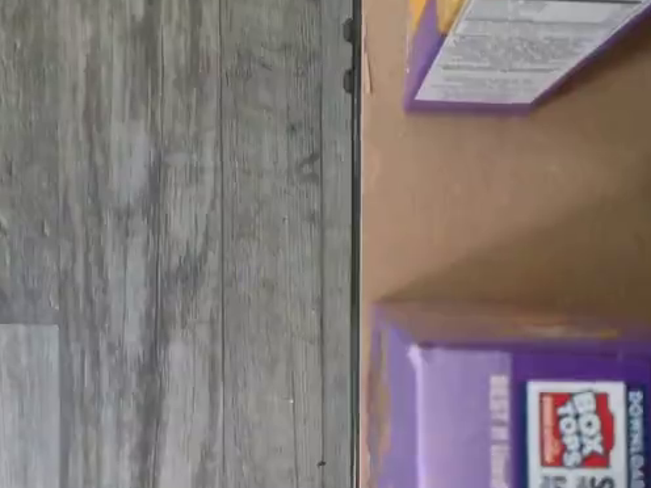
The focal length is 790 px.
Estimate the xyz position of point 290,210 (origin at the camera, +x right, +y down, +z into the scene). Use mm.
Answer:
(-17, -16, 376)

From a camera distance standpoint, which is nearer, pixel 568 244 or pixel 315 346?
pixel 568 244

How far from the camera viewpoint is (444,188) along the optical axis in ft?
1.004

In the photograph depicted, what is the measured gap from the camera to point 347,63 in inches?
14.91

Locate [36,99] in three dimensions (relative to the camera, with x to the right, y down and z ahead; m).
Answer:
(-0.135, -0.067, 0.376)

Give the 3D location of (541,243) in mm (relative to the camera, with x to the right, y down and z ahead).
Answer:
(83, 0, 305)

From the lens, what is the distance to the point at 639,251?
304 mm

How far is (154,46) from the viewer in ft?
1.237

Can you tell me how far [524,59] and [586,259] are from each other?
0.341ft

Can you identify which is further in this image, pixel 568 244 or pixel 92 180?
pixel 92 180

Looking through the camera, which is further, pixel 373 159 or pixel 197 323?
pixel 197 323

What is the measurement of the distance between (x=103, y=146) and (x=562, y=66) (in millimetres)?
223

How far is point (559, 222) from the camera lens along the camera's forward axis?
305mm

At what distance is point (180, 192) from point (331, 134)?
7.6 cm

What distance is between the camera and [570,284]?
30.4cm

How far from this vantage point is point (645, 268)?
0.997 ft

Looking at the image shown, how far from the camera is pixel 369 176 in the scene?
308mm

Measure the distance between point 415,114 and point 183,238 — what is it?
131 mm

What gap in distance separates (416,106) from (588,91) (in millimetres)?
68

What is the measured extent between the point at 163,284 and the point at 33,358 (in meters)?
0.069

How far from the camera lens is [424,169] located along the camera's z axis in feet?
1.005
